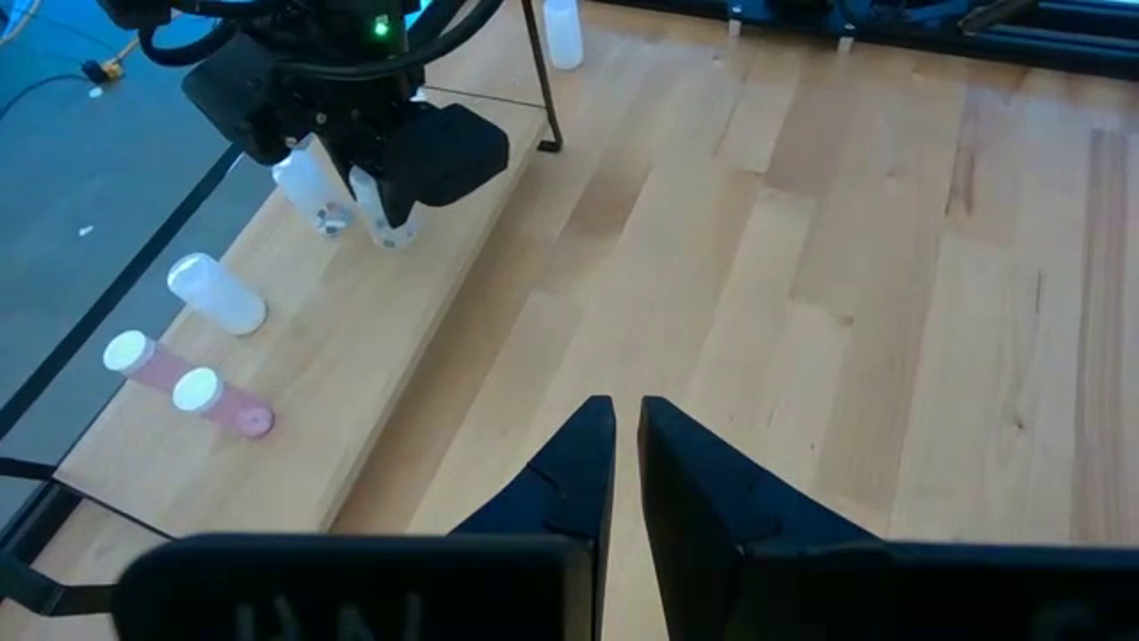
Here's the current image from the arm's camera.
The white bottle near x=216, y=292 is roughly 3.3 centimeters across.
